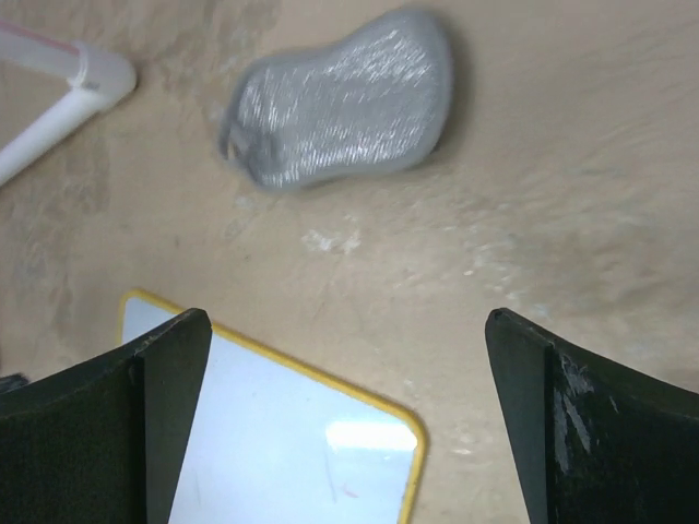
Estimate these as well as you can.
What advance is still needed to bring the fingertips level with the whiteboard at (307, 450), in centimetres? Close to 5.3 cm.
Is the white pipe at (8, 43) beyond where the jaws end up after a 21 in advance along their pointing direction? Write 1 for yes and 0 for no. 0
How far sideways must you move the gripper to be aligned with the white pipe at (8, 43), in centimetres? It comes to 22.2 cm to the left.
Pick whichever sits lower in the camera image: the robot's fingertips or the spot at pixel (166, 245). The robot's fingertips are lower in the camera image.
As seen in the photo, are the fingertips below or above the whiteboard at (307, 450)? The fingertips appear above the whiteboard at (307, 450) in the photo.
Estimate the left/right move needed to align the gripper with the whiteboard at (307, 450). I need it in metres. My estimate is 0.030 m to the left.
